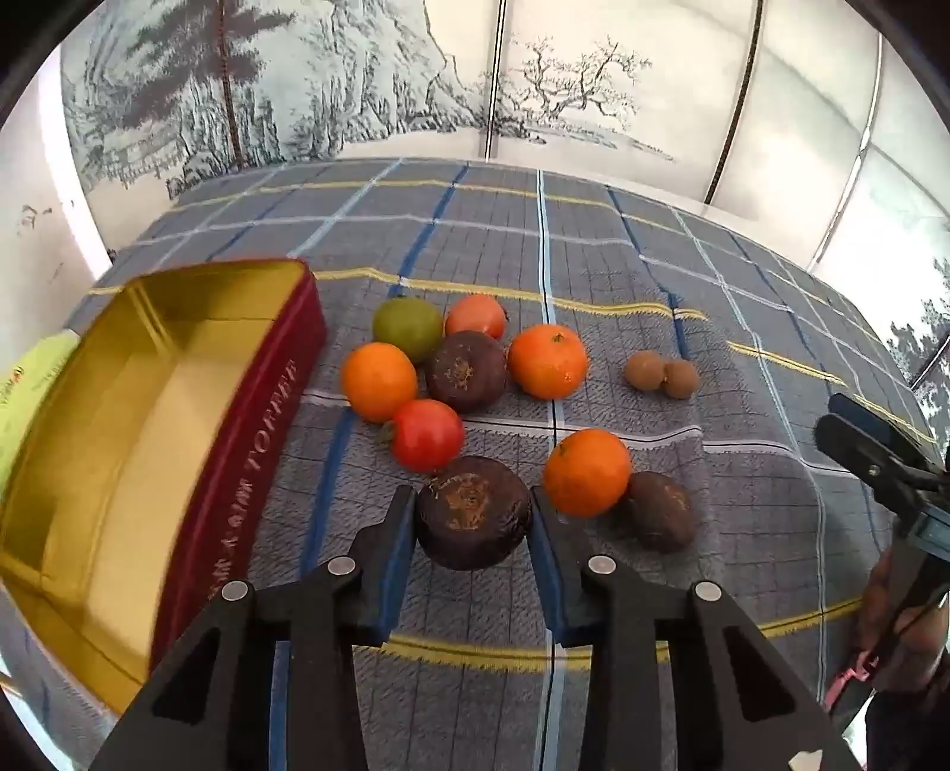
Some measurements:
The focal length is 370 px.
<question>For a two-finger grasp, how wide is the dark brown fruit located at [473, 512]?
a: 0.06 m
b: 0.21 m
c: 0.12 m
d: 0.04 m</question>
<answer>d</answer>
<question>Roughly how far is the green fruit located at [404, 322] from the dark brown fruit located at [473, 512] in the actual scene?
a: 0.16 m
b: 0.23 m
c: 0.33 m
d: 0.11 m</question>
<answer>d</answer>
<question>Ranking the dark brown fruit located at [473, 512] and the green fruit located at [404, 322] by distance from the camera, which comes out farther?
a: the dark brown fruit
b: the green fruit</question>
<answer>b</answer>
